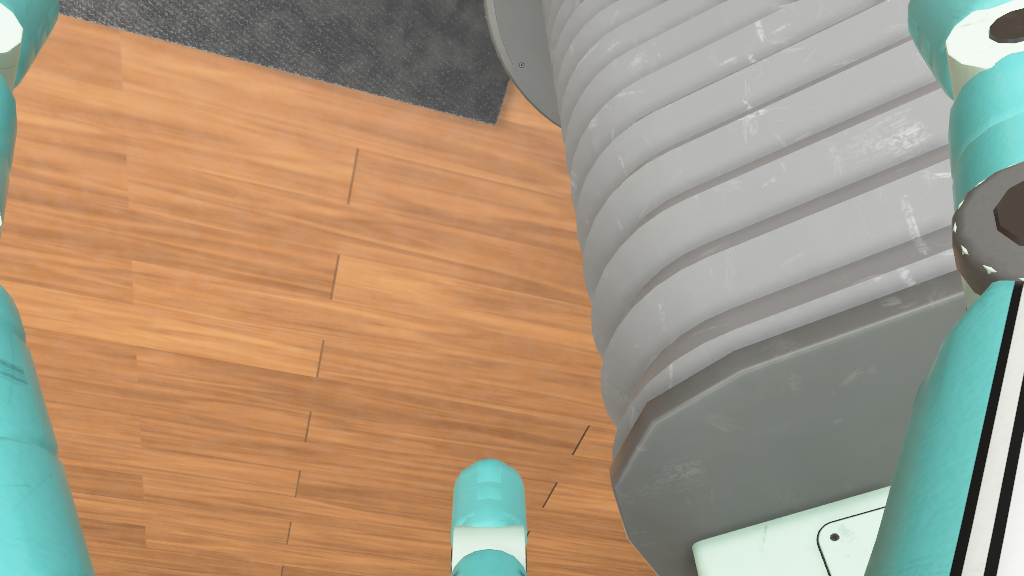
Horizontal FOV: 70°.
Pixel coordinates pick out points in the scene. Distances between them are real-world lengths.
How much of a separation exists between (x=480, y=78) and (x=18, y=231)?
42.12 inches

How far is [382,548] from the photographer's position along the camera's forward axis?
243.9 cm

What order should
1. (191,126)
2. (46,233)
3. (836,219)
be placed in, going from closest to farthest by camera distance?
1. (836,219)
2. (191,126)
3. (46,233)

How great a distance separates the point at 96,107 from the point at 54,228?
34.1 centimetres

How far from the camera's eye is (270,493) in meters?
2.222

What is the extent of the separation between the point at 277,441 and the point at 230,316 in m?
0.481

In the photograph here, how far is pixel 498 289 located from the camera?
1712mm

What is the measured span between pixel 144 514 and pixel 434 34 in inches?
72.05

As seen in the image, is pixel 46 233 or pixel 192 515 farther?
pixel 192 515

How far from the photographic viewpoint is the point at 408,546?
7.987 feet

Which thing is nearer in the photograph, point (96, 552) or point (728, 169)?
point (728, 169)

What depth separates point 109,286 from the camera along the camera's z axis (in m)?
1.681

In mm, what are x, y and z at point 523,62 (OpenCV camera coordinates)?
(17, -339, 1094)

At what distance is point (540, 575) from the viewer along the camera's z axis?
2578 millimetres

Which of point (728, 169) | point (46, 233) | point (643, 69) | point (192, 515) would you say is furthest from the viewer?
point (192, 515)

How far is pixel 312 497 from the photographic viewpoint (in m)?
2.240

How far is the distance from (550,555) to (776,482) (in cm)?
233.8

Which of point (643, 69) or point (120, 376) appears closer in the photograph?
point (643, 69)

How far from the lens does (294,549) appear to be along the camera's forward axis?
243.1cm

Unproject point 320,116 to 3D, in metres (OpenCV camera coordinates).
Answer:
(-0.373, -0.334, 1.416)

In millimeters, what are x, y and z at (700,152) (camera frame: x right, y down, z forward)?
(98, -70, 378)

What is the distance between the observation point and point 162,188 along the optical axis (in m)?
1.513

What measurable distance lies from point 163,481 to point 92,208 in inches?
38.88
